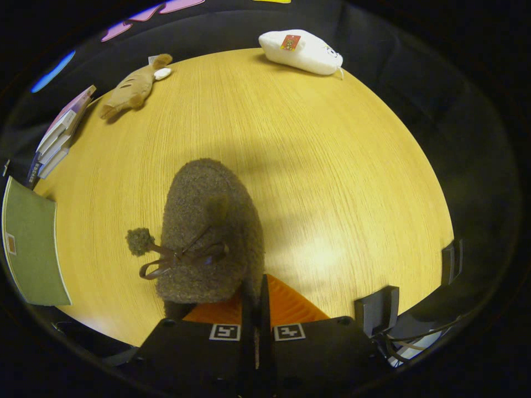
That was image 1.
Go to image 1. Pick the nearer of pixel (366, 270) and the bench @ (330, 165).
Pixel (366, 270)
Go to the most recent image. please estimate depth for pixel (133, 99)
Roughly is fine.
24 centimeters
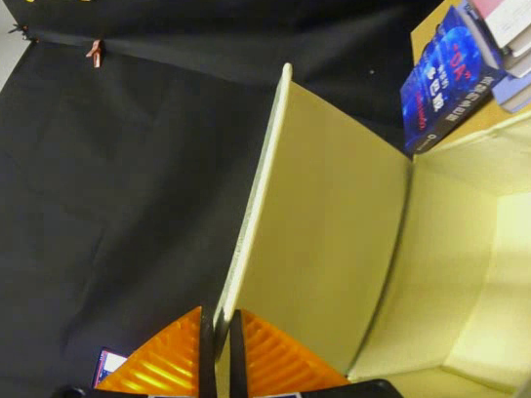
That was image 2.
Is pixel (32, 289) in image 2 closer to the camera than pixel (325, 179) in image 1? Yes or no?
No
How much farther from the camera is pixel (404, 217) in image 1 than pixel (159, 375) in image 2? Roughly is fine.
10 centimeters
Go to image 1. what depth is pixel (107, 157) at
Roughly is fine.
23 centimeters
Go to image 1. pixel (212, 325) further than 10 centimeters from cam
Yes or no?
No
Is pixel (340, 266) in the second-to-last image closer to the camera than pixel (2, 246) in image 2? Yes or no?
Yes
